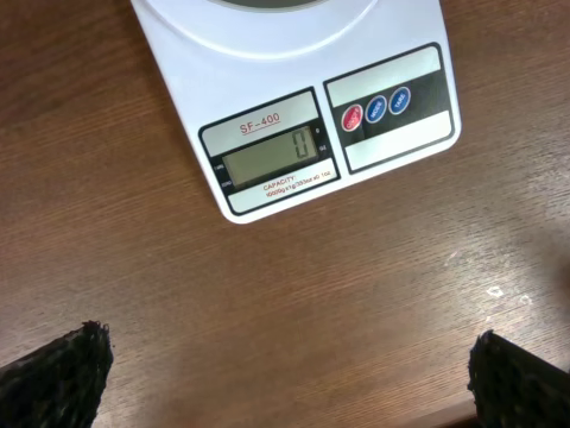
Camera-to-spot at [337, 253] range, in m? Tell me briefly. Looks like 0.259 m.
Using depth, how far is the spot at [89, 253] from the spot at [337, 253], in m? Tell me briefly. 0.160 m or so.
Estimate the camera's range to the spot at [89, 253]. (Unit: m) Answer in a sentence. I'd estimate 0.248 m.
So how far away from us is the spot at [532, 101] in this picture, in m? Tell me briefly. 0.242 m or so.
